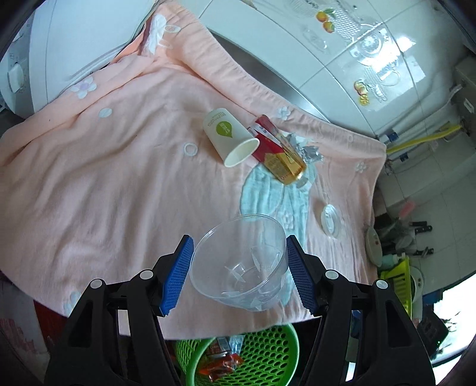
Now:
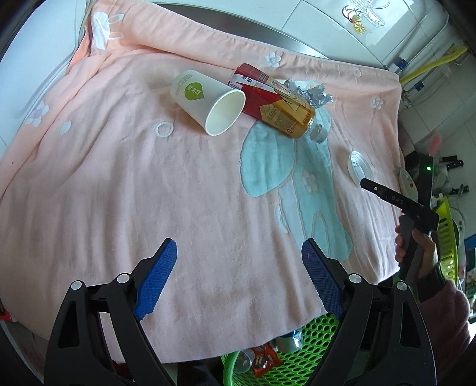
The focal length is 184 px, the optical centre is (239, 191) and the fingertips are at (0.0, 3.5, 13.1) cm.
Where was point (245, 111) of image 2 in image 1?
[253, 154]
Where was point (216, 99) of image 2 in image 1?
[241, 142]
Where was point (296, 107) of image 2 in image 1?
[292, 161]
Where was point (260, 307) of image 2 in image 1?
[237, 306]
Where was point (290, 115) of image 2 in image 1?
[286, 166]
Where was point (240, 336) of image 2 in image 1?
[219, 324]
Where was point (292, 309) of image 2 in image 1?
[260, 313]
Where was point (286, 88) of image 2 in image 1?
[289, 142]
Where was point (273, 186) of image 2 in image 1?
[260, 217]
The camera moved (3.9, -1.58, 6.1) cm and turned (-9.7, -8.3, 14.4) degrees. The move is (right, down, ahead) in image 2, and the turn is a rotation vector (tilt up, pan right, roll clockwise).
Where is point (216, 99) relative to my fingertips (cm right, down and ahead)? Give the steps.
Same point in image 1: (241, 142)
Lens distortion: small
Without the rotation = (241, 142) rotated by (9.7, 8.3, -14.4) degrees = (251, 104)
Disparity in x = 251 − 216 = 35 px
Pixels from centre = 251 − 239 = 12 px
Depth = (focal length × move right − pixels from centre × move ahead) ÷ disparity = (184 × 3.9 − 12 × 6.1) ÷ 35 = (717.6 − 73.2) ÷ 35 = 644.4 ÷ 35 = 18.4 cm
Right of the camera ≈ -2.5 cm
Down from the camera ≈ -10.2 cm
Offset = (right, down, depth) − fingertips = (-2.5, -10.2, 18.4) − (0.0, 3.5, 13.1) = (-2.5, -13.7, 5.3) cm
Would closing now pinch that exact spot? no
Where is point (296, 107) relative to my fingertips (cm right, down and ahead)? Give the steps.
Same point in image 1: (292, 161)
Lens distortion: too large to triangulate
Depth by eye ≈ 24.1 cm
Right of the camera ≈ 8.4 cm
Down from the camera ≈ -12.4 cm
Offset = (right, down, depth) − fingertips = (8.4, -12.4, 24.1) − (0.0, 3.5, 13.1) = (8.4, -15.9, 11.0) cm
Would closing now pinch that exact spot? no
